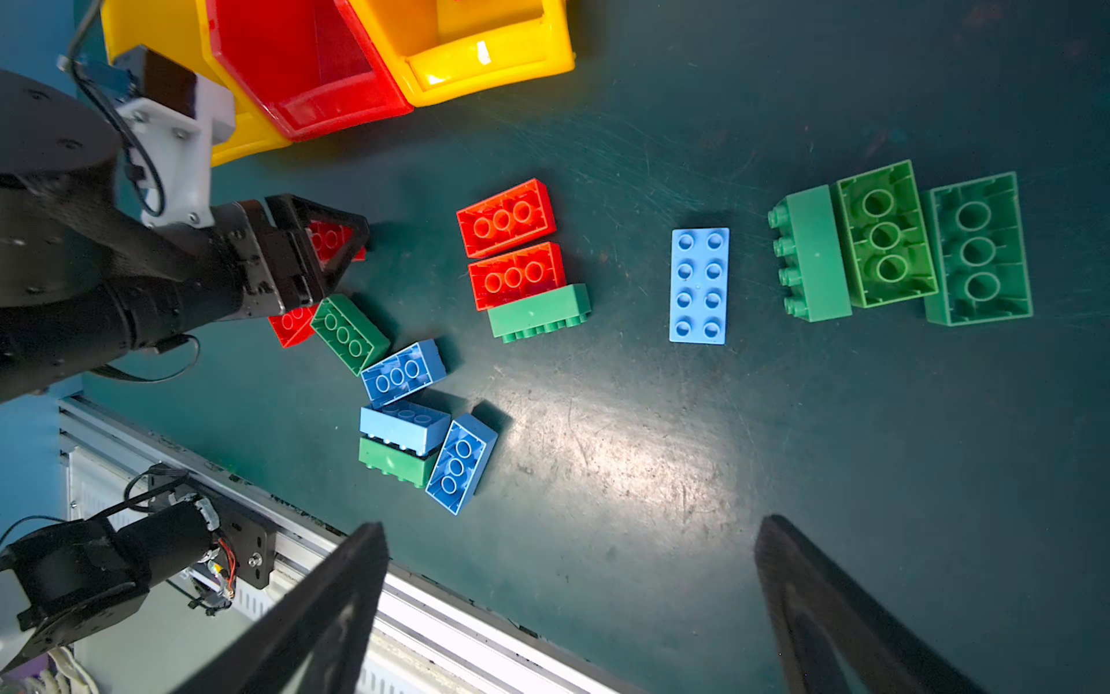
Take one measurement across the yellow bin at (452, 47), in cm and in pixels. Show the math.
Real span ≈ 12.1 cm
Opposite edges: (380, 53), (573, 53)
Apparent span = 573 - 380 = 193 px
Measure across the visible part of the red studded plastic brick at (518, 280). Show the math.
Real span ≈ 3.2 cm
Opposite edges: (511, 253), (524, 298)
Apparent span = √((524 - 511)² + (298 - 253)²) = 47 px
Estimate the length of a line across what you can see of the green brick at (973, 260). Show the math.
Real span ≈ 6.4 cm
Opposite edges: (963, 182), (981, 322)
Apparent span = √((981 - 963)² + (322 - 182)²) = 141 px
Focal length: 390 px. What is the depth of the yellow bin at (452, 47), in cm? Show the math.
Depth = focal length × real span / apparent span = 390 × 12.1 / 193 = 24.5 cm
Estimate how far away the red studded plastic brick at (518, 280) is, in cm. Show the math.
Depth = focal length × real span / apparent span = 390 × 3.2 / 47 = 26.6 cm
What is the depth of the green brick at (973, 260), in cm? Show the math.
Depth = focal length × real span / apparent span = 390 × 6.4 / 141 = 17.7 cm
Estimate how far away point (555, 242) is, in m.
0.28
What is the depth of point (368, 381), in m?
0.32
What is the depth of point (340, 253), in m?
0.28
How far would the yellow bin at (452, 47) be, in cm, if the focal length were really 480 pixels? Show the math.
Depth = focal length × real span / apparent span = 480 × 12.1 / 193 = 30.1 cm
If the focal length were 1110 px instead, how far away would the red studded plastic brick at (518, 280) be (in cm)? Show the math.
Depth = focal length × real span / apparent span = 1110 × 3.2 / 47 = 75.6 cm
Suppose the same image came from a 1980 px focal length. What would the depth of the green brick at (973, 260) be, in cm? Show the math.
Depth = focal length × real span / apparent span = 1980 × 6.4 / 141 = 89.9 cm
